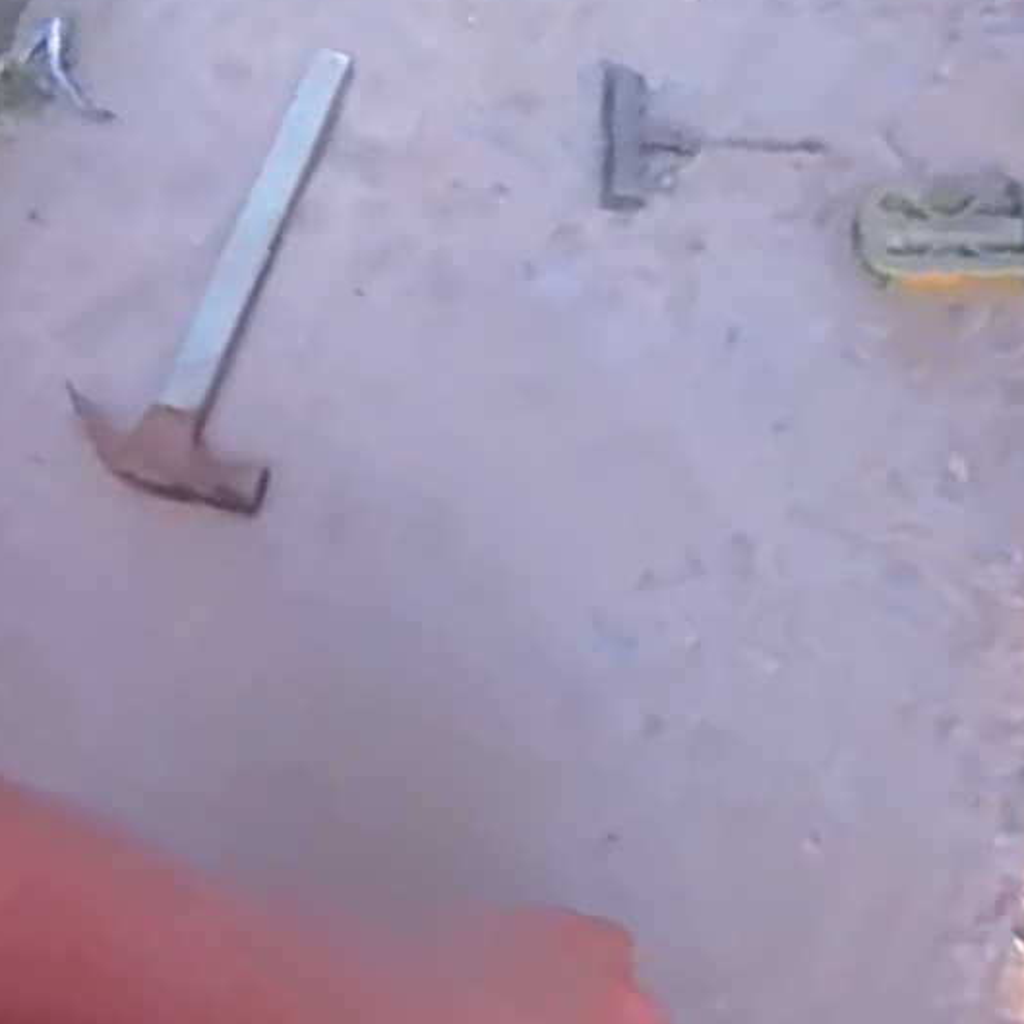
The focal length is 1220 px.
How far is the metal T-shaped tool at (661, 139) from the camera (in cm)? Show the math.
Edge pixels: (604, 64), (824, 150)
Real size across the view ≈ 14.9 cm
Size in pixels = sqrt((824 - 604)^2 + (150 - 64)^2) = 236 px
Depth = focal length * real size / size in pixels = 1220 * 14.9 / 236 = 77.0 cm
